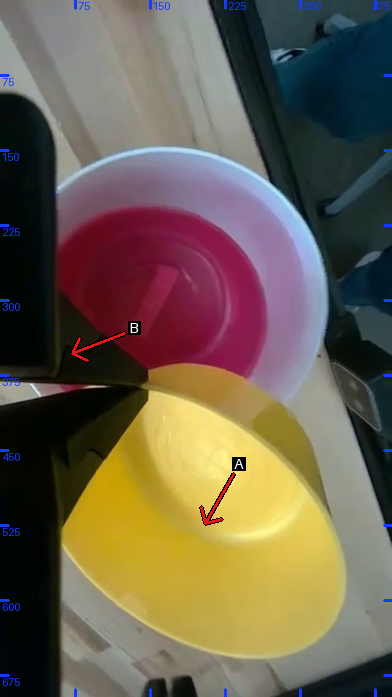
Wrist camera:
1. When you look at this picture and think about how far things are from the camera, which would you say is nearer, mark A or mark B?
mark B
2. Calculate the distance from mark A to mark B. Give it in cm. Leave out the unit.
12.8
